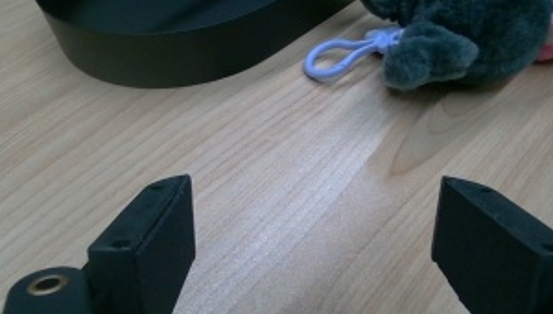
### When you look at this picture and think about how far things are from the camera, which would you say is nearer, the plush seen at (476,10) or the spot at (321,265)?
The nearer one is the spot at (321,265).

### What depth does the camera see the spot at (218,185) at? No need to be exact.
Depth: 16 cm.

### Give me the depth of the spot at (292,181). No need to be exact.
I'd estimate 16 cm.

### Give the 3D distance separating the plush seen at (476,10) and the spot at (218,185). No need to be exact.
That's roughly 13 cm.

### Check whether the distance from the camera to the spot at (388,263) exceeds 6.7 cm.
yes

